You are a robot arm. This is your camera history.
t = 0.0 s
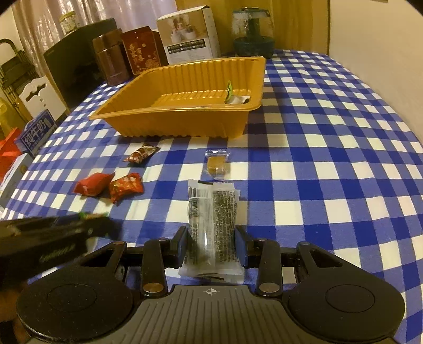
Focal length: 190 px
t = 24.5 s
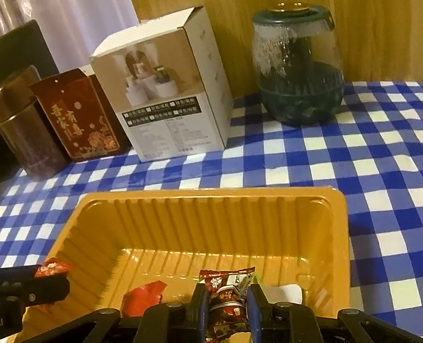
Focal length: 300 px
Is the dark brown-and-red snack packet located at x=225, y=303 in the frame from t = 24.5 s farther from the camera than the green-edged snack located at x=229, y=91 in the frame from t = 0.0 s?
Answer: no
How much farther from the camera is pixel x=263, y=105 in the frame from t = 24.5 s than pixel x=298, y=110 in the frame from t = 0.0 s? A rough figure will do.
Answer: 8 inches
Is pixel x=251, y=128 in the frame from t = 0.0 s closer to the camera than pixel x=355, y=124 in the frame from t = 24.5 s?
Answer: yes
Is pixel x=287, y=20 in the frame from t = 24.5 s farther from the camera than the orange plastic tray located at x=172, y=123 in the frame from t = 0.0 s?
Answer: yes
